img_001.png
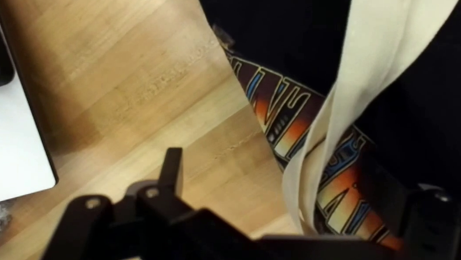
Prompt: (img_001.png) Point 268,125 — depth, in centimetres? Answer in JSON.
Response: {"estimate_cm": 20.8}

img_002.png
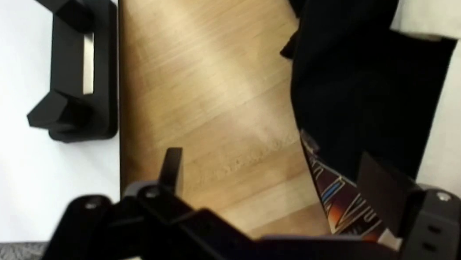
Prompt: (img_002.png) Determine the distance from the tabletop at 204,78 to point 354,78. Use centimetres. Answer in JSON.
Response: {"estimate_cm": 13.5}

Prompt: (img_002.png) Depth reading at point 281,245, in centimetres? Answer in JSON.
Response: {"estimate_cm": 9.4}

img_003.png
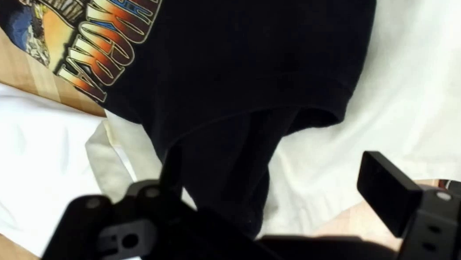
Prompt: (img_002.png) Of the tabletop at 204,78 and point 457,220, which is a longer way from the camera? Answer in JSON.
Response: {"estimate": "tabletop at 204,78"}

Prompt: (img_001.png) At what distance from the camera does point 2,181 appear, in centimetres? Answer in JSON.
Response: {"estimate_cm": 25.0}

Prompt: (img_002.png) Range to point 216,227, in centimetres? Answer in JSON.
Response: {"estimate_cm": 9.2}

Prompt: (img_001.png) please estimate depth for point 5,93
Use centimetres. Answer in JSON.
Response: {"estimate_cm": 23.7}

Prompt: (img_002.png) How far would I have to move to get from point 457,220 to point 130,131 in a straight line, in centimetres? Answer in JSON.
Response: {"estimate_cm": 27.2}

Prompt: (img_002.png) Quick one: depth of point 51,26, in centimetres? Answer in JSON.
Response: {"estimate_cm": 30.2}

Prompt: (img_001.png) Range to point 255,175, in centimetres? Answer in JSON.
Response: {"estimate_cm": 29.5}

